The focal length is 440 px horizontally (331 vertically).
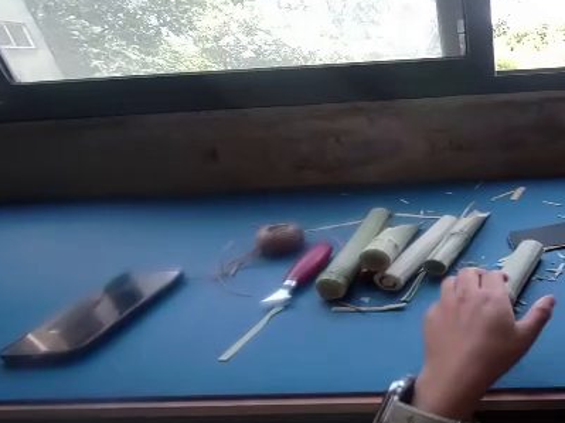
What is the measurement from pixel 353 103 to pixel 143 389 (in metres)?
0.683

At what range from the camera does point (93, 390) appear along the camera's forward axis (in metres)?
0.474

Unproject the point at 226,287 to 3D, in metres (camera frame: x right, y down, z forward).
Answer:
(-0.056, 0.115, 0.588)

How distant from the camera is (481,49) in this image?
2.417 feet

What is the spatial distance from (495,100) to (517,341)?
2.250ft

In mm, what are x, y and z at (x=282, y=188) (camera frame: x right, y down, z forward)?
(2, -65, 1031)

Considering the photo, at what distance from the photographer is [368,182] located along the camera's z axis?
95.2 cm

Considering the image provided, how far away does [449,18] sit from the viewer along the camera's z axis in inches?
29.75

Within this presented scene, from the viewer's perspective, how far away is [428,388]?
26.7cm

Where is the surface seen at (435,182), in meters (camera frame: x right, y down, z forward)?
(0.297, -0.079, 0.883)

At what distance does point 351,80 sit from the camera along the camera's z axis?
2.843ft

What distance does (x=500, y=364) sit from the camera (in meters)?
0.265

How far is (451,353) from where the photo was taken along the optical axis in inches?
10.90

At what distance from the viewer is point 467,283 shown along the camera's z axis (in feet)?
1.073
